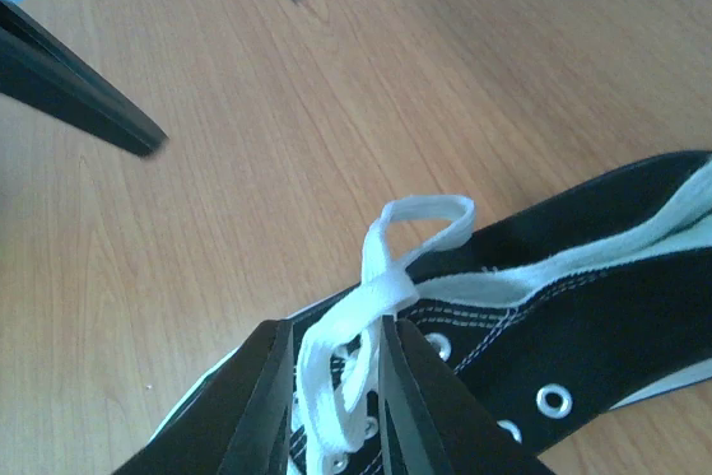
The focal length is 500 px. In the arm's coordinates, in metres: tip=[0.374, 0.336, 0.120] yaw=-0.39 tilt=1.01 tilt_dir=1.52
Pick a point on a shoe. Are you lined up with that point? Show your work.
Shoe: pixel (585, 306)
Where the gripper would land if lowered vertically: (474, 384)
Offset right in the image ≈ 0.042 m
Offset up in the image ≈ 0.017 m
Image right, in the arm's axes = (cos(yaw), sin(yaw)) = (cos(-0.39), sin(-0.39)) = (0.925, -0.380)
Image up, in the arm's axes = (-sin(yaw), cos(yaw)) = (0.380, 0.925)
Move = offset right × image right + offset up × image up = 0.042 × (0.925, -0.380) + 0.017 × (0.380, 0.925) = (0.045, 0.000) m
Target = tip + move = (0.374, 0.336) + (0.045, 0.000) = (0.419, 0.336) m
Distance to move = √(0.045² + 0.000²) = 0.045 m
Lined up (within 0.02 m)? 0.045 ≥ 0.02, so no
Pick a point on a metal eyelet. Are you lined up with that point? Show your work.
Metal eyelet: pixel (562, 408)
Where the gripper would land if lowered vertically: (474, 384)
Offset right in the image ≈ 0.032 m
Offset up in the image ≈ -0.009 m
Image right, in the arm's axes = (cos(yaw), sin(yaw)) = (cos(-0.39), sin(-0.39)) = (0.925, -0.380)
Image up, in the arm's axes = (-sin(yaw), cos(yaw)) = (0.380, 0.925)
Move = offset right × image right + offset up × image up = 0.032 × (0.925, -0.380) + (-0.009) × (0.380, 0.925) = (0.026, -0.020) m
Target = tip + move = (0.374, 0.336) + (0.026, -0.020) = (0.400, 0.316) m
Distance to move = √(0.026² + (-0.020)²) = 0.033 m
Lined up (within 0.02 m)? 0.033 ≥ 0.02, so no
